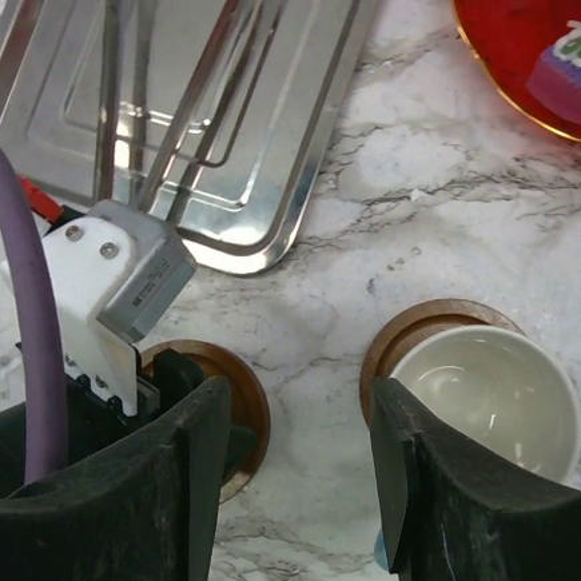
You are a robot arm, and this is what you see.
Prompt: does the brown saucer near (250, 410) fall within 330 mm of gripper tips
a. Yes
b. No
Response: a

